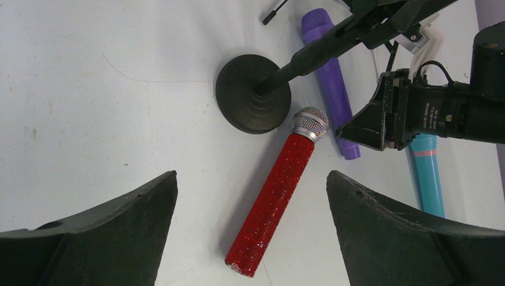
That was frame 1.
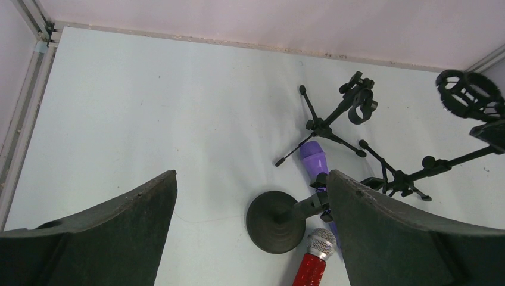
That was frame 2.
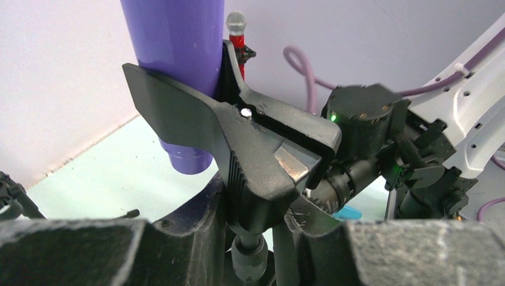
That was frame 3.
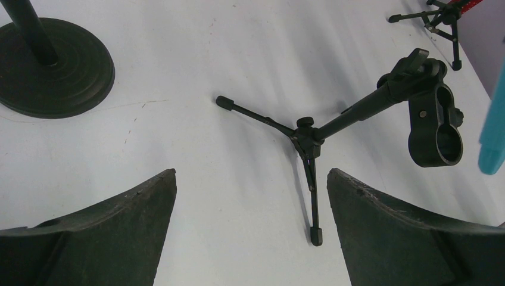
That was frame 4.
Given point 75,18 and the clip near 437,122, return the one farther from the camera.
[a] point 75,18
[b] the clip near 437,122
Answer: [a]
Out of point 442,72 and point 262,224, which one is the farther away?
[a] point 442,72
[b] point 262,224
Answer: [b]
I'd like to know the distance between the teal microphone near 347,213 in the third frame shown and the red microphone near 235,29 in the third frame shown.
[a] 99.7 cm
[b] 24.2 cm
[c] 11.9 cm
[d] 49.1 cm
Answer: [d]
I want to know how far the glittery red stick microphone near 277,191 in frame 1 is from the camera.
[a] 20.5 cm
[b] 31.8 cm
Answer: [b]
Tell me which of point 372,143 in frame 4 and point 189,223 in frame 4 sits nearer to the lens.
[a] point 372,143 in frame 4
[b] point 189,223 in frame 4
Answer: [b]
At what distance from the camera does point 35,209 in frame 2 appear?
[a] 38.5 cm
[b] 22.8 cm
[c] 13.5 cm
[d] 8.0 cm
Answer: [a]
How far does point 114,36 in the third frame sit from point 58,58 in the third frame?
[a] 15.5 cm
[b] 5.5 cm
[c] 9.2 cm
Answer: [a]
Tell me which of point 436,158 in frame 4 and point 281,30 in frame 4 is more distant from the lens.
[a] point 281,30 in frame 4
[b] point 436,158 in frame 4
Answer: [a]
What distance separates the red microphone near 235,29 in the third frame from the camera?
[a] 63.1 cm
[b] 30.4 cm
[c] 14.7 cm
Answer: [a]
